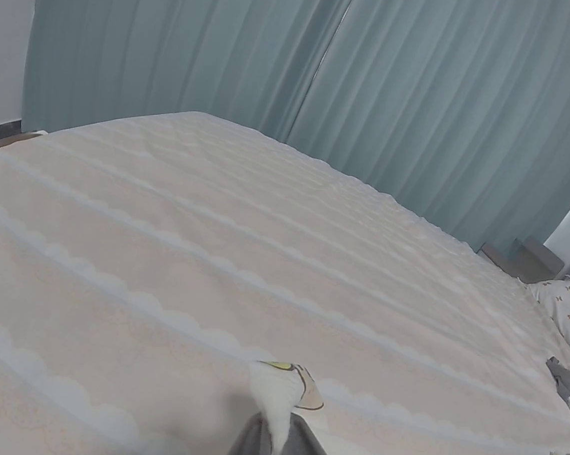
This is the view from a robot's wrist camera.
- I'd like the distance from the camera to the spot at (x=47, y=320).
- 0.110 m
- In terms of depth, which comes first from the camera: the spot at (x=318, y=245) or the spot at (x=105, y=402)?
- the spot at (x=105, y=402)
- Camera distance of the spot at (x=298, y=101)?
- 1.107 m
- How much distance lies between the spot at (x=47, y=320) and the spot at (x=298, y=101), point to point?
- 1.179 m
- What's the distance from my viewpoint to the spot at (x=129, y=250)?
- 0.190 m
